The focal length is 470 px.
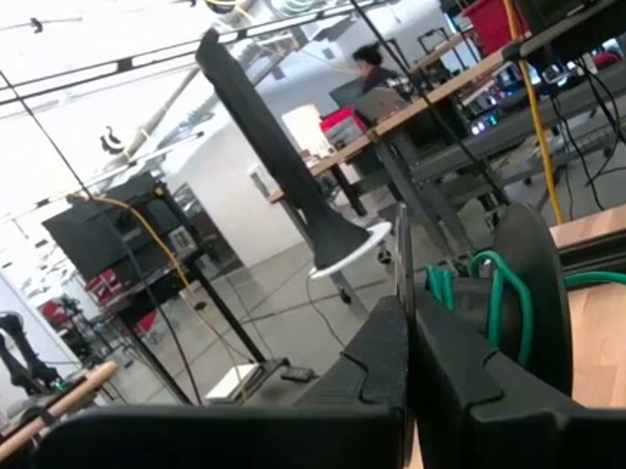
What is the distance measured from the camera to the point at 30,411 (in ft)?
6.373

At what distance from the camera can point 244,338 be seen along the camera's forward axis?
9.461 feet

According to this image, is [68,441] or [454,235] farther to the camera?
[454,235]

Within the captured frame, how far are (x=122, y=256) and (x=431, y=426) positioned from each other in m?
2.566

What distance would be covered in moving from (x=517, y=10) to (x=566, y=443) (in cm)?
93.3

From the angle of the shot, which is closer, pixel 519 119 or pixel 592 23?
pixel 592 23

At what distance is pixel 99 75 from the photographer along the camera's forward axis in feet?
10.524

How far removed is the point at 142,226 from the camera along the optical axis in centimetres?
247.6

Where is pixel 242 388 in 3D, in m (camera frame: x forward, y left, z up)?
(2.600, 0.376, -0.845)

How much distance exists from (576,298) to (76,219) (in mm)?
2396

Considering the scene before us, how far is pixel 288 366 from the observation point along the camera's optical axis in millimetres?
2813

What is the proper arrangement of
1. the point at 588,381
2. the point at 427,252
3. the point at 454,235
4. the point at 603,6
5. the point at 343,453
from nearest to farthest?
the point at 343,453 < the point at 588,381 < the point at 603,6 < the point at 454,235 < the point at 427,252

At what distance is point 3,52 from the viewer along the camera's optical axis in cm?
341.0

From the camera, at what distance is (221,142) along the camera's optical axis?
218.19 inches

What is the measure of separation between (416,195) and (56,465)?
8.056 feet

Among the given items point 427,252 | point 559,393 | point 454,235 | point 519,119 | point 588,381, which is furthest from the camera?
point 427,252

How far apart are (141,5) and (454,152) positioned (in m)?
2.987

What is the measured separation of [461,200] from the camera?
242.1cm

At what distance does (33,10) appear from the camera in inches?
133.99

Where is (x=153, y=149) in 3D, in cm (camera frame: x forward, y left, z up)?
(552.3, 179.1, 97.3)

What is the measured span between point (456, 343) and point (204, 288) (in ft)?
8.984

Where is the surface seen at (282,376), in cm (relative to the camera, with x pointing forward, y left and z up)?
(273.8, 16.7, -83.1)

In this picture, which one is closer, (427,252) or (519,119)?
(519,119)
